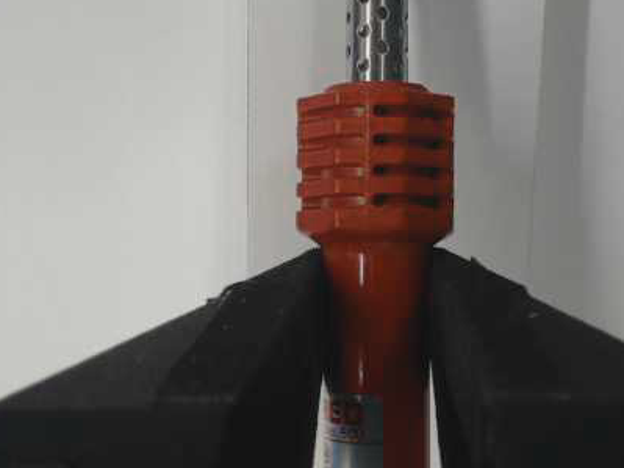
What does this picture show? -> Two black gripper fingers hold a red-orange tool with a slotted collar and a perforated metal tube, against a pale background.
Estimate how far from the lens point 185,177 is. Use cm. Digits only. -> 21.3
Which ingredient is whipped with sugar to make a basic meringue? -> Egg whites
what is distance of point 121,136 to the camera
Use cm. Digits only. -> 21.1
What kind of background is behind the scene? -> The background is a plain, whitish-grey surface.
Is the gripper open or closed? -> It is closed around an object.
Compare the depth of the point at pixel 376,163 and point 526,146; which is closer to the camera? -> point at pixel 376,163
